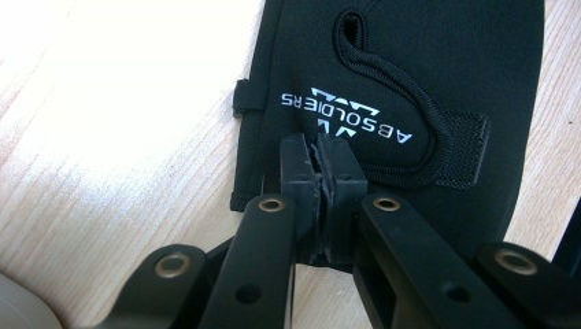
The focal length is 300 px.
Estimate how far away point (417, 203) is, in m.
0.100
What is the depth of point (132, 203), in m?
0.109
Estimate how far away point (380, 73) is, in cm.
9.7
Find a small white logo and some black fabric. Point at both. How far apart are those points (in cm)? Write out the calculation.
Small white logo: pixel (355, 114), depth ≈ 9.7 cm
Black fabric: pixel (404, 76), depth ≈ 9.7 cm
Gap in the image plane ≈ 2.1 cm
Depth gap = 9.7 - 9.7 = 0.0 cm
Total distance = sqrt(gap in the image plane^2 + depth gap^2) = sqrt(2.1^2 + 0.0^2) = 2.1 cm
